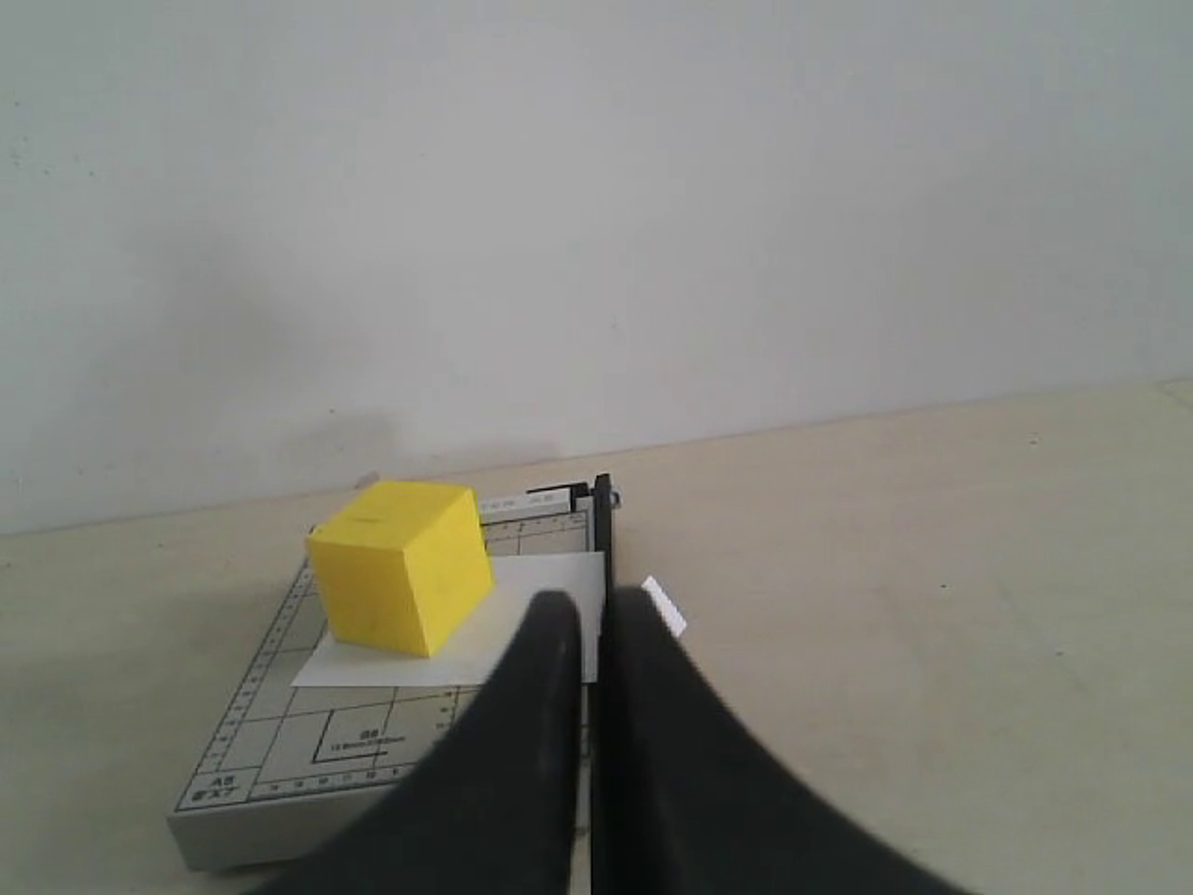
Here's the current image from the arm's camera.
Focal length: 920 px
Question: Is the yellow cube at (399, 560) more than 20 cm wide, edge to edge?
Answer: no

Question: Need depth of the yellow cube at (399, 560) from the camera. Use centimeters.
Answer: Along the camera's viewing axis, the yellow cube at (399, 560) is 42.5 cm out.

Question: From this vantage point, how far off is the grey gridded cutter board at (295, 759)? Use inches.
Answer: The grey gridded cutter board at (295, 759) appears at a camera distance of 15.6 in.

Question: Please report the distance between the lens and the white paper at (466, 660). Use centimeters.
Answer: In this image, the depth of the white paper at (466, 660) is roughly 44.2 cm.

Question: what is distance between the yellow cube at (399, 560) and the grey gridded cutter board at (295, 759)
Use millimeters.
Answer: Measured point to point, the yellow cube at (399, 560) and the grey gridded cutter board at (295, 759) are 93 mm apart.

